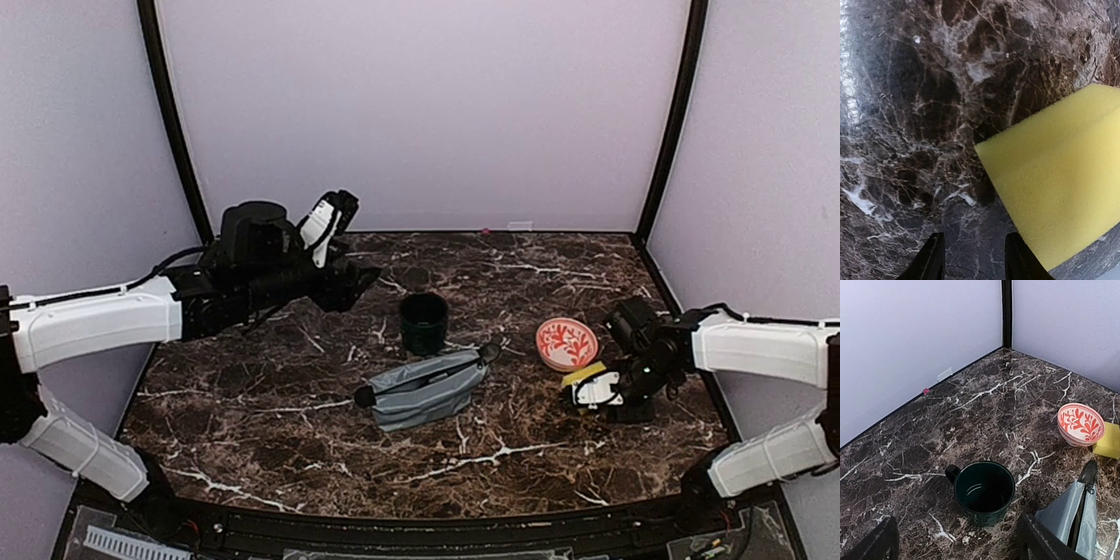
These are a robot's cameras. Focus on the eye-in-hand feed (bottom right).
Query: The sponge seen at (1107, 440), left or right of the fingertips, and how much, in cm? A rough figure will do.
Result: right: 33
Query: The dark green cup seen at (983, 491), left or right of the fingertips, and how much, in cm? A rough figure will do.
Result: right: 5
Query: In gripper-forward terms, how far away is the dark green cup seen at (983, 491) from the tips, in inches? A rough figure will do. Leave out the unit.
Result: 8
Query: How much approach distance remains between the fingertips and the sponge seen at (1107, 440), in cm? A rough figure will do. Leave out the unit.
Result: 24
